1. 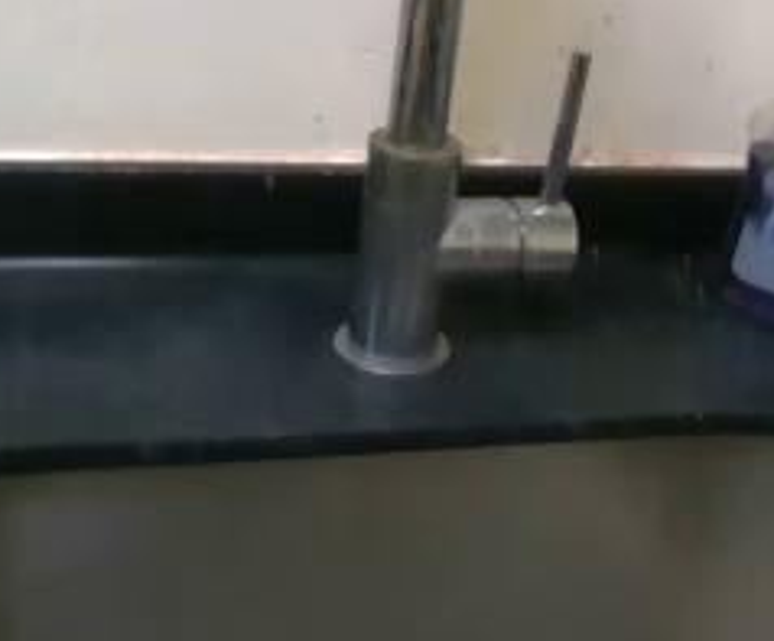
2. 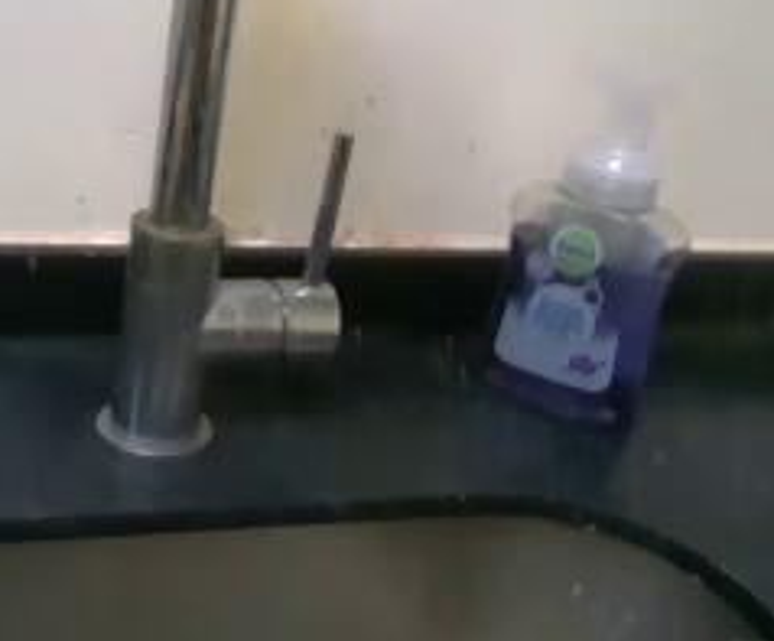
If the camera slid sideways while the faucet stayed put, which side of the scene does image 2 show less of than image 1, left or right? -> left
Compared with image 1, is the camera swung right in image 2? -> yes
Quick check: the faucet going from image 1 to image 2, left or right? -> left
